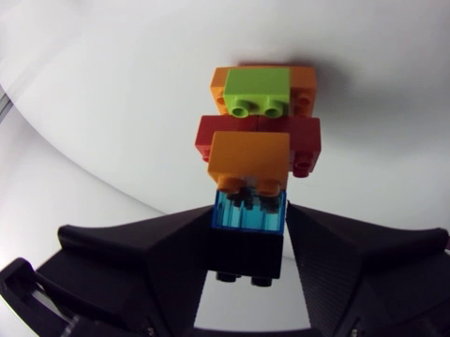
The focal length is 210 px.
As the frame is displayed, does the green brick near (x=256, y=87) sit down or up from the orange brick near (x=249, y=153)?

up

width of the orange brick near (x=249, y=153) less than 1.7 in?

Yes.

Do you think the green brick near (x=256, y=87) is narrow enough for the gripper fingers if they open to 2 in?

Yes.

